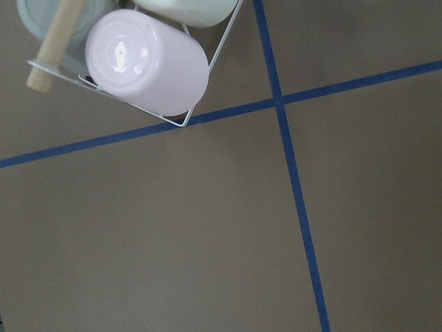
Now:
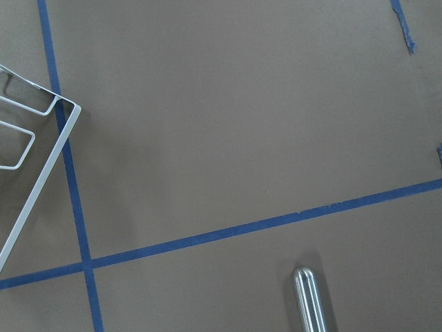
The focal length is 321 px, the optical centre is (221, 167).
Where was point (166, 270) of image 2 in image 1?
[356, 105]
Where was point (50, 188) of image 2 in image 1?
[238, 26]
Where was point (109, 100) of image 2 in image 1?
out of view
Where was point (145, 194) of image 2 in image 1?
[336, 31]
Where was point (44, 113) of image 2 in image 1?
out of view
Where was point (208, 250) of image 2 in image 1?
[398, 86]
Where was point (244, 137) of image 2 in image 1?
out of view
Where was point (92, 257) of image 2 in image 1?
[282, 93]
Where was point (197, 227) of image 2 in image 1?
[389, 63]
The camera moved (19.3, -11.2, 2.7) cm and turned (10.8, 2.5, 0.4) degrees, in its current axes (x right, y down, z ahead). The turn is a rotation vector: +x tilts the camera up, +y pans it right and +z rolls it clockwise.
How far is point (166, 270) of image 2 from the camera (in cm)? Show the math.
Match in image 1: (356, 105)
Lens distortion: small
Corrected for the turn = (356, 105) rotated by (-10.8, -2.5, -0.4) degrees = (337, 166)
Parallax in x = 337 − 166 = 171 px
Pixels from centre = 337 − 221 = 116 px
Depth = (focal length × move right − pixels from centre × move ahead) / parallax = (321 × 19.3 − 116 × 2.7) / 171 = (6195.3 − 313.2) / 171 = 5882.1 / 171 = 34.4 cm
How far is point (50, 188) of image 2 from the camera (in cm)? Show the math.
Match in image 1: (238, 26)
Lens distortion: small
Corrected for the turn = (238, 26) rotated by (-10.8, -2.5, -0.4) degrees = (223, 93)
Parallax in x = 223 − 50 = 173 px
Pixels from centre = 223 − 221 = 2 px
Depth = (focal length × move right − pixels from centre × move ahead) / parallax = (321 × 19.3 − 2 × 2.7) / 173 = (6195.3 − 5.4) / 173 = 6189.9 / 173 = 35.8 cm
